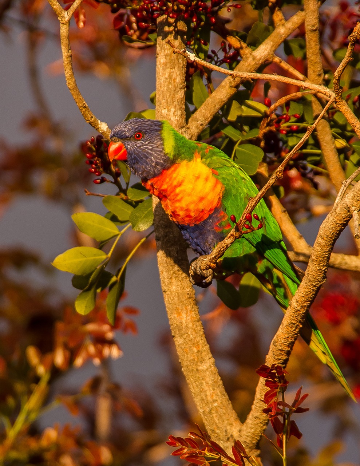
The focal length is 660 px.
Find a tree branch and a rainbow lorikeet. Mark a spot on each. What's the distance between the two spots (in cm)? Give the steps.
Tree branch: pixel (178, 268), depth: about 50.4 cm
Rainbow lorikeet: pixel (213, 209), depth: about 54.9 cm
Difference in the image plane: about 5.5 cm
Depth difference = 54.9 - 50.4 = 4.5 cm
Total distance = sqrt(difference in the image plane^2 + depth difference^2) = sqrt(5.5^2 + 4.5^2) = 7.1 cm
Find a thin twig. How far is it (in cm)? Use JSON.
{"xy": [253, 201], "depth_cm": 41.6}
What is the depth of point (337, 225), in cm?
41.4
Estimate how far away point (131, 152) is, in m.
0.545
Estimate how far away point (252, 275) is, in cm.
56.5
